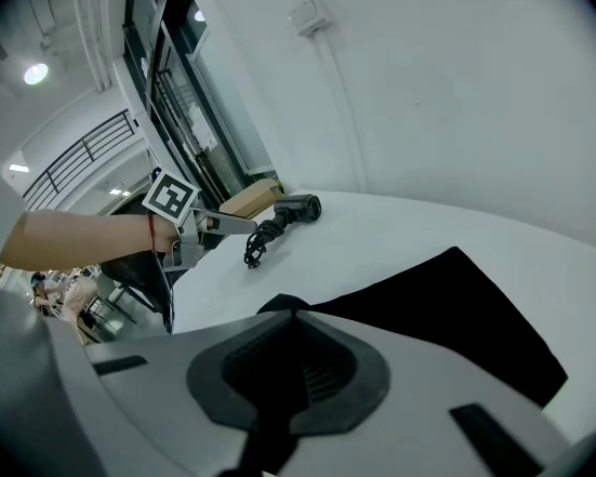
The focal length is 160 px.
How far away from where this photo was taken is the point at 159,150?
8.155ft

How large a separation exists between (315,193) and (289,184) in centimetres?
17.2

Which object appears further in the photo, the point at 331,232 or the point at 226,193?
the point at 226,193

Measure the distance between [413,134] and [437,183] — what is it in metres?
0.131

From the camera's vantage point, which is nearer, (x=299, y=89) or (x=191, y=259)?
(x=191, y=259)

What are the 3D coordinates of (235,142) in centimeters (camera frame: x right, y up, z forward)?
(-57.4, 88.0, 130.3)

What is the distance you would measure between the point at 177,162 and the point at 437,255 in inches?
153.90

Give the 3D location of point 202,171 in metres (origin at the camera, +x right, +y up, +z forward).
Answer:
(-1.318, 0.922, 1.966)

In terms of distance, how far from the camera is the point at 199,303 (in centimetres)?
34.9

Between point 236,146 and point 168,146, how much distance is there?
2548 millimetres

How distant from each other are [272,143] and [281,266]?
498 millimetres

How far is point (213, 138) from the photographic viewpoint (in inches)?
54.52

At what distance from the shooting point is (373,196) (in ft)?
1.358

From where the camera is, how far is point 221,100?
3.367 feet

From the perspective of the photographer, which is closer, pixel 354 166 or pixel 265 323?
pixel 265 323

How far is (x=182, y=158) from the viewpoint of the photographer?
7.213 ft

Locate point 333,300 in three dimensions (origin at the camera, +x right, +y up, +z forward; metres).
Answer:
(0.053, -0.093, 0.235)

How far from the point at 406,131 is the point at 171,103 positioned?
2.556 meters

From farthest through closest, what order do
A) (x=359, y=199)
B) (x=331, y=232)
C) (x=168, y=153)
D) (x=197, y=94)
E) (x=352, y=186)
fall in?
(x=168, y=153)
(x=197, y=94)
(x=352, y=186)
(x=359, y=199)
(x=331, y=232)

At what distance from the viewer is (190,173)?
8.006ft

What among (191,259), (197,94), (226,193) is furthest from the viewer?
(226,193)

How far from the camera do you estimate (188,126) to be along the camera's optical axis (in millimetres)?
1537

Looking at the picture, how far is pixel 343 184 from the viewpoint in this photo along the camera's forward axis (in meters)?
0.518
